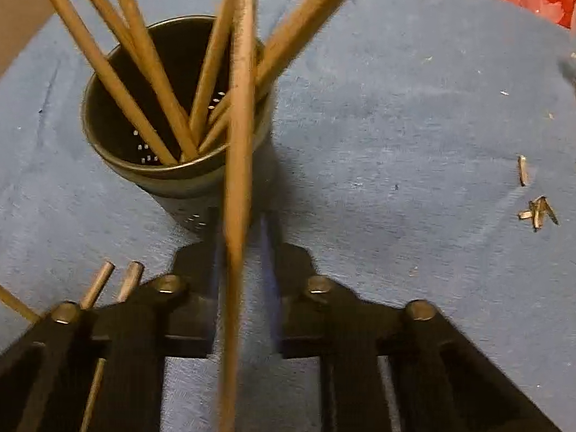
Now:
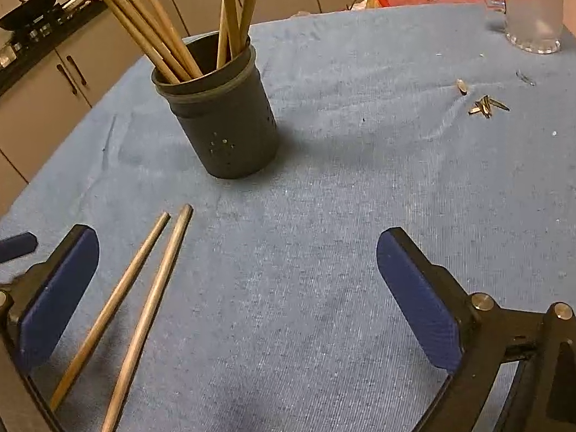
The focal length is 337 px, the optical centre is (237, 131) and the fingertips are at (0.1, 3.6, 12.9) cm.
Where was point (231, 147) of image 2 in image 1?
[204, 219]
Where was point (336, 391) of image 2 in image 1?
out of view
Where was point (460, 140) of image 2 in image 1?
[496, 258]
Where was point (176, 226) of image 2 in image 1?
[121, 292]
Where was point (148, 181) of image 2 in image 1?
[89, 193]
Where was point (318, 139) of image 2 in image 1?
[328, 200]
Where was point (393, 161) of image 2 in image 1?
[414, 269]
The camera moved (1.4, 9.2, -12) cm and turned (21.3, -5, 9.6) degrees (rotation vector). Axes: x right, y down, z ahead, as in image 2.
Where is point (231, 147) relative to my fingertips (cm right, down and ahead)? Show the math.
In image 1: (204, 219)
Lens distortion: small
With the camera's turn undone = (204, 219) rotated by (-21.3, 5, -9.6) degrees = (260, 377)
Parallax in y = 377 − 147 = 230 px
Pixels from centre = 377 − 131 = 246 px
Depth = (focal length × move down − pixels from centre × move ahead) ÷ parallax = (337 × 9.2 − 246 × (-12)) ÷ 230 = (3100.4 − (-2952)) ÷ 230 = 6052.4 ÷ 230 = 26.3 cm
Right of the camera = (x − centre x) × depth ÷ focal length = (231 − 237) × 26.3 ÷ 337 = -0.5 cm
Down from the camera = (y − centre y) × depth ÷ focal length = (147 − 131) × 26.3 ÷ 337 = 1.2 cm
From the fingertips = (right, down, depth) − fingertips = (-0.5, 1.2, 26.3) − (0.1, 3.6, 12.9) = (-0.6, -2.4, 13.4) cm
Between the fingers? no
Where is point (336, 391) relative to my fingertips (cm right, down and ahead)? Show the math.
In image 1: out of view, so can't triangulate
Depth by eye ≈ 13.1 cm
Right of the camera ≈ 5.2 cm
Down from the camera ≈ 13.6 cm
From the fingertips = (right, down, depth) − fingertips = (5.2, 13.6, 13.1) − (0.1, 3.6, 12.9) = (5.1, 10.0, 0.2) cm
Between the fingers? no
